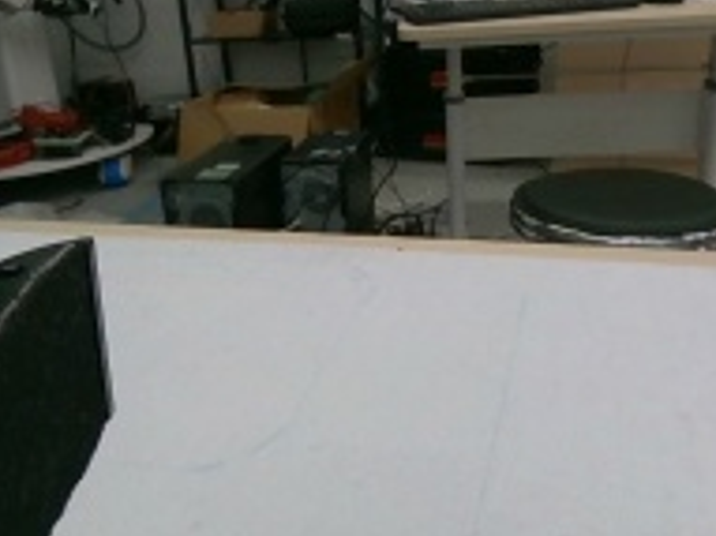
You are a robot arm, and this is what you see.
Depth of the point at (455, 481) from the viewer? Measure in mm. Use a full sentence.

By my estimate, the point at (455, 481) is 252 millimetres from the camera.

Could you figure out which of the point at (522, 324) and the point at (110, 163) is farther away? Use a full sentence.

Out of the point at (522, 324) and the point at (110, 163), the one further from the camera is the point at (110, 163).

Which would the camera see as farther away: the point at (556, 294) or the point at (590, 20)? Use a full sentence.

Comparing how far the point at (556, 294) and the point at (590, 20) are from the camera, the farther is the point at (590, 20).

